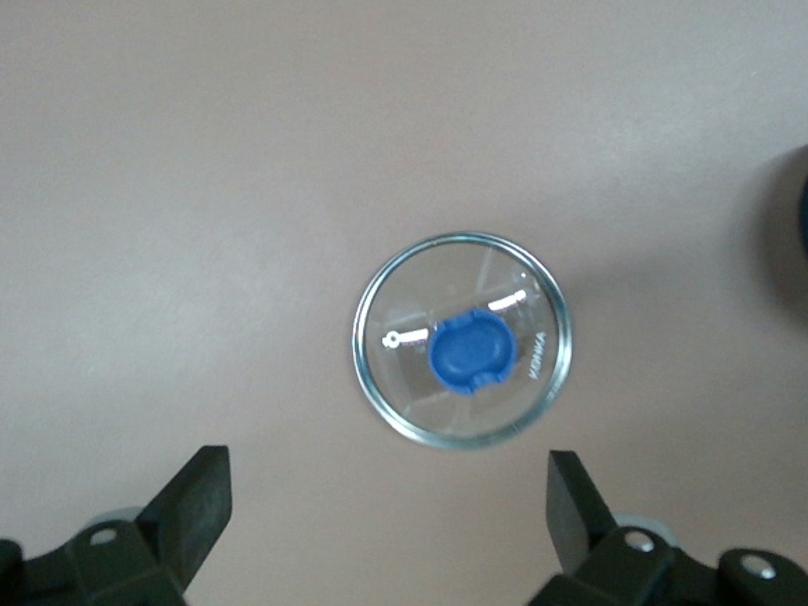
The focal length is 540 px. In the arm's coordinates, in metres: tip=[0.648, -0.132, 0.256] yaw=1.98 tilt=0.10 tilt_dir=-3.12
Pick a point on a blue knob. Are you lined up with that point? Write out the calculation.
Blue knob: at (473, 349)
Where the gripper would land: (399, 357)
Offset right in the picture ≈ 0.053 m
Offset up in the picture ≈ 0.012 m
Picture right, in the arm's axes = (cos(yaw), sin(yaw)) = (cos(1.98), sin(1.98)) = (-0.398, 0.917)
Picture up, in the arm's axes = (-sin(yaw), cos(yaw)) = (-0.917, -0.398)
Move = offset right × picture right + offset up × picture up = 0.053 × (-0.398, 0.917) + 0.012 × (-0.917, -0.398) = (-0.032, 0.044) m
Goal = tip + move = (0.648, -0.132) + (-0.032, 0.044) = (0.616, -0.088) m
Distance to move = √((-0.032)² + 0.044²) = 0.054 m
Lined up (within 0.02 m)? 0.054 ≥ 0.02, so no
